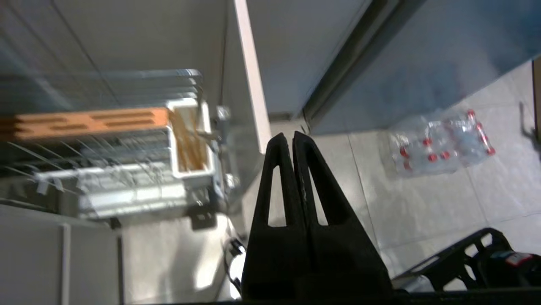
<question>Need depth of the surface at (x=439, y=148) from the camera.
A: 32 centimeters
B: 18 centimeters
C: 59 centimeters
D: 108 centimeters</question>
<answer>D</answer>
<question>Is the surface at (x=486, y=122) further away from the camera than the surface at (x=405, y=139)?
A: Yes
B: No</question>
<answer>A</answer>
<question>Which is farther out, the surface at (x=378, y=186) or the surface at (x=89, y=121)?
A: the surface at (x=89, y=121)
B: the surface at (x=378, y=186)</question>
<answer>B</answer>
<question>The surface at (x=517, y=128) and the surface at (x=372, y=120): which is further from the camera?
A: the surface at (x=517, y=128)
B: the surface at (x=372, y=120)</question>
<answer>A</answer>
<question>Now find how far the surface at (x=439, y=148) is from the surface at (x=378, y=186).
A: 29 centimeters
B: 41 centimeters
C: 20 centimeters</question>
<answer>A</answer>
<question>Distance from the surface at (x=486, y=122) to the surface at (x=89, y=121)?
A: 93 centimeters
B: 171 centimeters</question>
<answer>B</answer>
